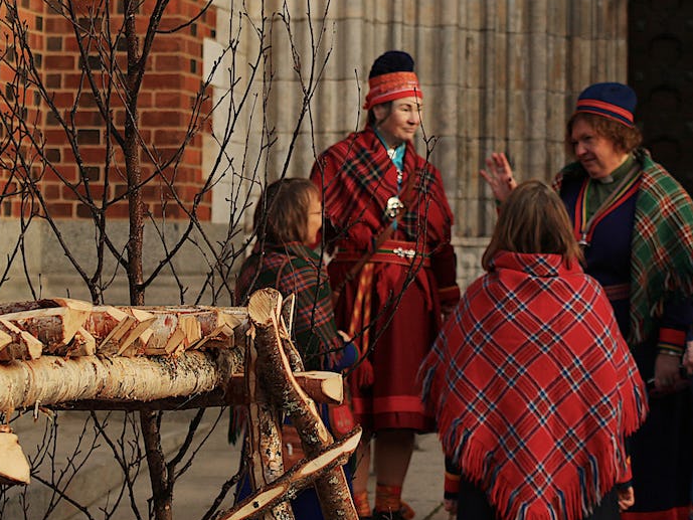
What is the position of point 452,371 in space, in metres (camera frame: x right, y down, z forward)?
(0.29, 0.30, 3.95)

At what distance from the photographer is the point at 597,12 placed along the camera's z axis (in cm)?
981

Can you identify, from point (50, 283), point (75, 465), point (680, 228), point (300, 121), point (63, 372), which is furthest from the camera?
point (50, 283)

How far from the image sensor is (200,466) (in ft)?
22.3

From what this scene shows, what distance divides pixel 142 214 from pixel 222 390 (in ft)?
2.04

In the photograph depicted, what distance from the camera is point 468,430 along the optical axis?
3.88 meters

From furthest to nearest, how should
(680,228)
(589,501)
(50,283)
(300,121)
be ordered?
(50,283)
(680,228)
(589,501)
(300,121)

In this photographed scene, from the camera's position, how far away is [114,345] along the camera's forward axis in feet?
5.76

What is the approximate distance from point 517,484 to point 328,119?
494 centimetres

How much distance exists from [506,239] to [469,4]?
548 centimetres

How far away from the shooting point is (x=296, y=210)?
412 cm

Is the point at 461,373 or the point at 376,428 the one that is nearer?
the point at 461,373

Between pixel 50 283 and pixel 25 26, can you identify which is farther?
pixel 50 283

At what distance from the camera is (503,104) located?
9.26 meters

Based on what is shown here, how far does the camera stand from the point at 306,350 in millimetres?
3014

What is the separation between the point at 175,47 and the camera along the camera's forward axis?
733cm

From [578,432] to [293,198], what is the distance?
103 centimetres

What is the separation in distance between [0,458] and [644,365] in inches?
136

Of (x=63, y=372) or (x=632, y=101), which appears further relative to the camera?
(x=632, y=101)

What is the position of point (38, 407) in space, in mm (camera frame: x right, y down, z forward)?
(-358, 172, 1687)

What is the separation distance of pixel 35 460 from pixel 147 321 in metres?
2.64

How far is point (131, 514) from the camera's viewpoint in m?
5.79

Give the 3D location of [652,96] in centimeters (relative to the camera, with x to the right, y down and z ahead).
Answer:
(214, -115, 1018)
